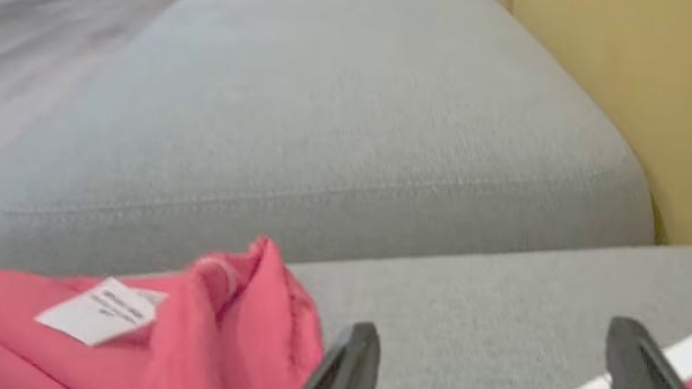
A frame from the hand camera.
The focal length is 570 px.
In this picture, how far from the camera is pixel (32, 211)? Reply in plain English.

From where the picture was taken, pixel (32, 211) is about 47.6 cm away.

Work out how much farther pixel (324, 37) lies from the camera than pixel (226, 384) does. Reply in plain English.

Depth-wise, pixel (324, 37) exceeds pixel (226, 384) by 49.4 cm.

From this vantage point, how far off is pixel (594, 6)? Reply in plain English.

The estimated depth of pixel (594, 6) from the camera is 70.9 cm.

is pixel (320, 35) further away than 40 cm from cam
(yes/no)

yes

Need the closer of pixel (310, 159) and pixel (212, 367) to the camera. Reply in plain English.

For pixel (310, 159) versus pixel (212, 367), closer to the camera is pixel (212, 367).

Distance, pixel (324, 37) to pixel (212, 367)? Reply in plain English.

The Euclidean distance from pixel (324, 37) to pixel (212, 367) measures 55.8 cm.

